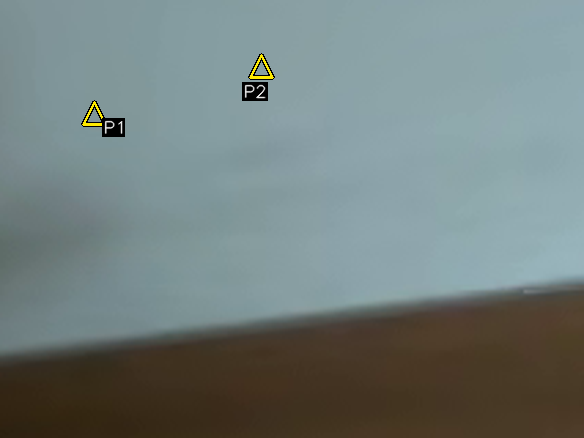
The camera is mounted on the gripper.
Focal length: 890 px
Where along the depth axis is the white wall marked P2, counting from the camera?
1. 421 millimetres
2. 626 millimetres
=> 1
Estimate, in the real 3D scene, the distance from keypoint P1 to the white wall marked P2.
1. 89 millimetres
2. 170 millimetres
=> 1
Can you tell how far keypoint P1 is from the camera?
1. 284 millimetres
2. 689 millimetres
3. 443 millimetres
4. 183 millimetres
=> 3
